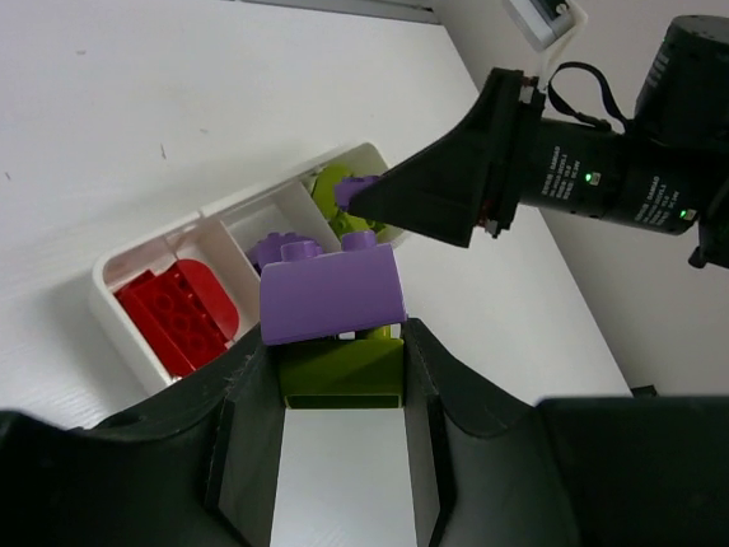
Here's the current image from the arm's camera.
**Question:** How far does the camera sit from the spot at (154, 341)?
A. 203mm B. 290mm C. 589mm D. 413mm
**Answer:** B. 290mm

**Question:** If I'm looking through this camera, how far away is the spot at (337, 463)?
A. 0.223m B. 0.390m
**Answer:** B. 0.390m

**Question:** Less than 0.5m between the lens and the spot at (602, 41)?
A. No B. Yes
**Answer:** A. No

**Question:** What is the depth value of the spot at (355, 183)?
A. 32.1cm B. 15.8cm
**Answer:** A. 32.1cm

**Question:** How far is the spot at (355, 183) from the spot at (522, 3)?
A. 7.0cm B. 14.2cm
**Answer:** B. 14.2cm

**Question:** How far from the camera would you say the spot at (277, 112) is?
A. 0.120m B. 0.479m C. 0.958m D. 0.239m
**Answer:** B. 0.479m

